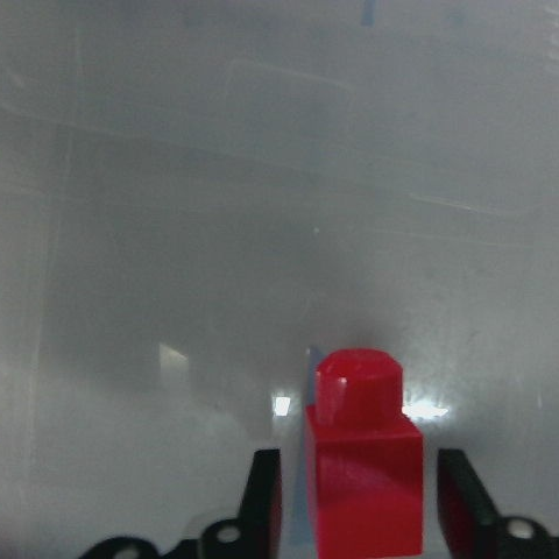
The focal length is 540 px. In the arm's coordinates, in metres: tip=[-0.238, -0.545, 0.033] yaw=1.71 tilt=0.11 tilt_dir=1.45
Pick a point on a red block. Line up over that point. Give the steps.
Red block: pixel (363, 448)
Where the gripper would land: (363, 475)
Gap right in the image ≈ -0.001 m
Gap up in the image ≈ 0.010 m
Image right, in the arm's axes = (cos(yaw), sin(yaw)) = (cos(1.71), sin(1.71)) = (-0.139, 0.990)
Image up, in the arm's axes = (-sin(yaw), cos(yaw)) = (-0.990, -0.139)
Move = gap right × image right + gap up × image up = -0.001 × (-0.139, 0.990) + 0.010 × (-0.990, -0.139) = (-0.010, -0.002) m
Target = tip + move = (-0.238, -0.545) + (-0.010, -0.002) = (-0.248, -0.547) m
Distance to move = √((-0.010)² + (-0.002)²) = 0.010 m
Lined up already (within 0.02 m)? 0.010 < 0.02, so yes
